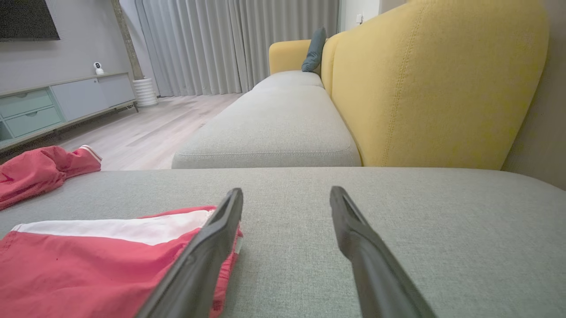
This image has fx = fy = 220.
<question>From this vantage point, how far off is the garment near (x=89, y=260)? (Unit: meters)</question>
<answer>~0.22 meters</answer>
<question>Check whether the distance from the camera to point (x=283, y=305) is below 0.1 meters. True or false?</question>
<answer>false</answer>
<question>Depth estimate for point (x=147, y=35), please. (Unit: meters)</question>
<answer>~3.36 meters</answer>
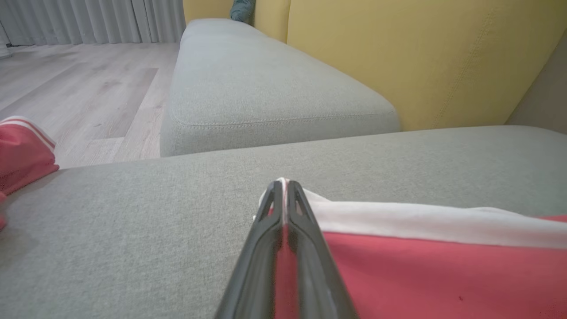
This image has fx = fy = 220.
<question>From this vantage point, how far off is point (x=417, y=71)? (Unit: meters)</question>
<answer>~0.53 meters</answer>
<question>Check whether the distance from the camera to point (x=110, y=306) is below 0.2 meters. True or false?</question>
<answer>true</answer>
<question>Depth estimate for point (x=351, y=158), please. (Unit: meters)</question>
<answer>~0.26 meters</answer>
